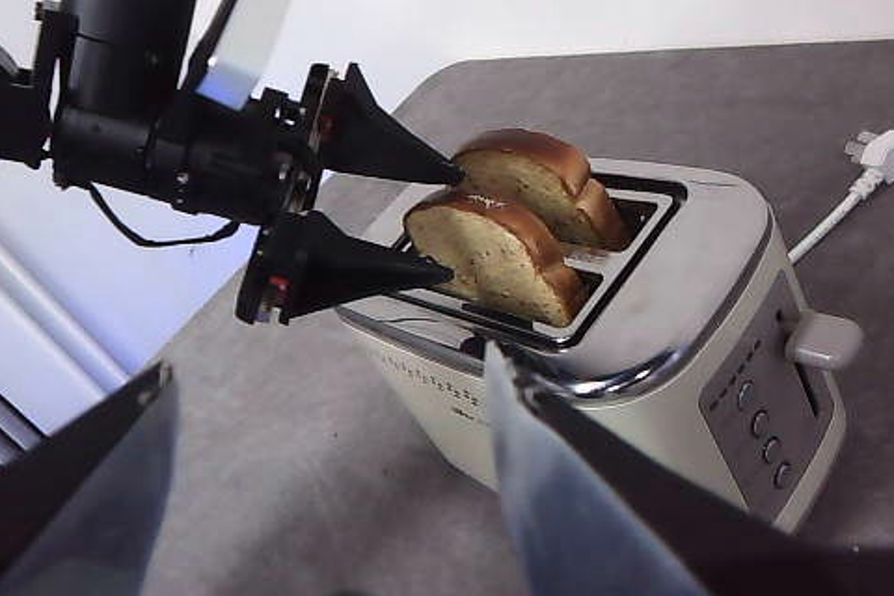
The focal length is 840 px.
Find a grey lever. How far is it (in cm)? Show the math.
Location: (826, 339)
Endpoints: (819, 367), (830, 316)
Apparent size = sqrt((830 - 819)^2 + (367 - 316)^2) = 52 px
Physical size: about 2.6 cm
Distance from the camera = focal length * physical size / apparent size = 840 * 2.6 / 52 = 42.0 cm
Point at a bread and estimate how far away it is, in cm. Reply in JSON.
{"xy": [501, 252], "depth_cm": 43.9}
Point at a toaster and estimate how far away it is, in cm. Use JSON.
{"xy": [697, 352], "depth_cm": 36.9}
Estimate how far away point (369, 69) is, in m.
1.347
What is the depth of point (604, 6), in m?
0.931
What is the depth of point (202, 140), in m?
0.367
